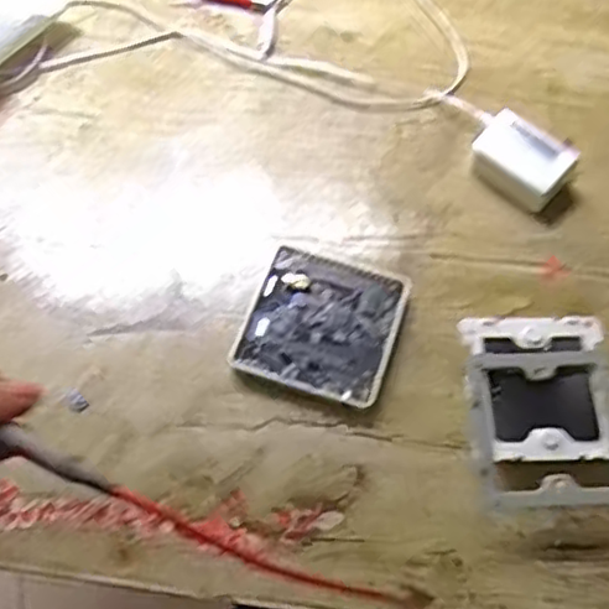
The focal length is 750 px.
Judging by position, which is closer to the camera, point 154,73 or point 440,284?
point 440,284

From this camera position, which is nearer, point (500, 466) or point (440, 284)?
point (500, 466)

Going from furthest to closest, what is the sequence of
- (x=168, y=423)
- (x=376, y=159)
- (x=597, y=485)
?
(x=376, y=159) → (x=168, y=423) → (x=597, y=485)

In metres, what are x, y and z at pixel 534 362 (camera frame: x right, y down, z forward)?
(0.129, 0.032, 0.418)

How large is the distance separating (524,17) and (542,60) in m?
0.045

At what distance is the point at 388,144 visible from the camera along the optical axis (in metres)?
0.525

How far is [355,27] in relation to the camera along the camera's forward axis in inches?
22.55

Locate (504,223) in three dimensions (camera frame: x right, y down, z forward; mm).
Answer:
(135, -55, 498)

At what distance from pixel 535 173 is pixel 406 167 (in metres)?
0.088

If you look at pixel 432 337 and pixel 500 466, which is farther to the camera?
pixel 432 337

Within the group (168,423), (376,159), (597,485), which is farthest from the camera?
(376,159)

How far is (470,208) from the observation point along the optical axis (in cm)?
50.3

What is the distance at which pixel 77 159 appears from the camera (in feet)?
1.720

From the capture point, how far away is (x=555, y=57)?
0.564 metres

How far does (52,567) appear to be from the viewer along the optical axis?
40.3 centimetres

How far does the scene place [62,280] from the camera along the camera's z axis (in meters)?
0.479

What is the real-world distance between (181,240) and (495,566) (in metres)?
0.269

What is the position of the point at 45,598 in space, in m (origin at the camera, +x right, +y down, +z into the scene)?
(-0.281, 0.319, 0.862)

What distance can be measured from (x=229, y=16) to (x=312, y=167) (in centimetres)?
16.2

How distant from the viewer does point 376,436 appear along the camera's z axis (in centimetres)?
43.2

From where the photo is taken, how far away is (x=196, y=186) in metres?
0.509

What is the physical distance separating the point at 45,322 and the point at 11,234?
0.230 feet

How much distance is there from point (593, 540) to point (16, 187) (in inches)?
16.45
